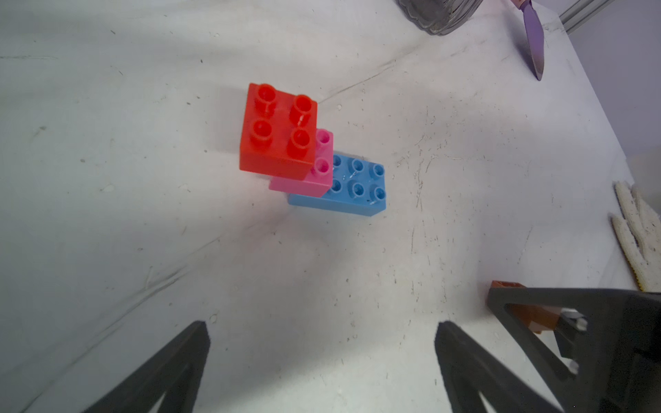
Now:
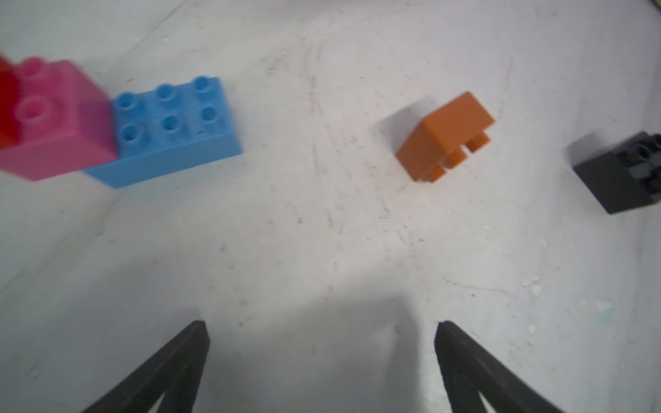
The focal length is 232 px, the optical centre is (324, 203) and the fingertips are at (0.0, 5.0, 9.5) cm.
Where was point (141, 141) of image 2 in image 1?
[339, 193]
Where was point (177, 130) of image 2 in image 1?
[361, 196]
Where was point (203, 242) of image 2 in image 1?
[336, 270]
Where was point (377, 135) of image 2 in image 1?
[449, 242]
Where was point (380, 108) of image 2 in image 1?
[455, 223]
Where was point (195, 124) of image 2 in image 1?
[368, 194]
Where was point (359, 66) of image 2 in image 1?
[449, 187]
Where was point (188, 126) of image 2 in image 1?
[365, 194]
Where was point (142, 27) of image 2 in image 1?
[327, 90]
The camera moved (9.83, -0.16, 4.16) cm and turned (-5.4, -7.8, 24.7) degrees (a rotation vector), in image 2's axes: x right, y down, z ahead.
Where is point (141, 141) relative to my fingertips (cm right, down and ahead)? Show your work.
Match in image 1: (339, 193)
Lens distortion: small
With the camera's turn undone = (339, 193) rotated by (5.4, 7.8, -24.7) degrees = (360, 159)
Shift in x = 360 - 141 = 219 px
Pixels from centre = 360 - 324 = 36 px
Depth = (focal length * move right - pixels from centre * move ahead) / shift = (232 * 9.83 - 36 * 4.16) / 219 = (2280.56 - 149.76) / 219 = 2130.8 / 219 = 9.7 cm
Right of the camera ~ -7.7 cm
Down from the camera ~ -2.4 cm
Offset = (right, down, depth) - fingertips = (-7.7, -2.4, 9.7) - (0.0, 5.0, 9.5) = (-7.7, -7.4, 0.2) cm
Between the fingers? no
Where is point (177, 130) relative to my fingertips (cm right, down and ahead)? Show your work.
Match in image 1: (361, 196)
Lens distortion: small
With the camera's turn undone = (361, 196) rotated by (5.4, 7.8, -24.7) degrees = (382, 152)
Shift in x = 382 - 177 = 205 px
Pixels from centre = 382 - 324 = 58 px
Depth = (focal length * move right - pixels from centre * move ahead) / shift = (232 * 9.83 - 58 * 4.16) / 205 = (2280.56 - 241.28) / 205 = 2039.28 / 205 = 9.9 cm
Right of the camera ~ -6.3 cm
Down from the camera ~ -2.9 cm
Offset = (right, down, depth) - fingertips = (-6.3, -2.9, 9.9) - (0.0, 5.0, 9.5) = (-6.3, -7.9, 0.4) cm
Between the fingers? no
